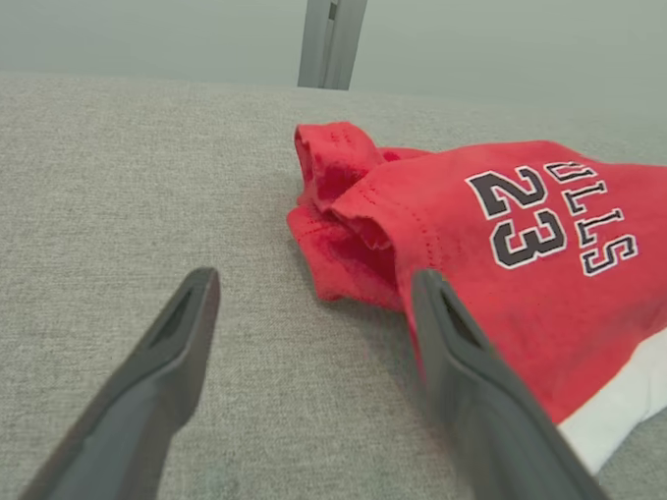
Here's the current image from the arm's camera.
The z-distance from the camera to the spot at pixel (624, 469) is 170 mm.
The Euclidean distance from the spot at pixel (164, 134) to the spot at pixel (253, 42) measures 406 mm.
The segment joining the spot at pixel (624, 469) and the spot at pixel (278, 148) has a length of 224 mm.
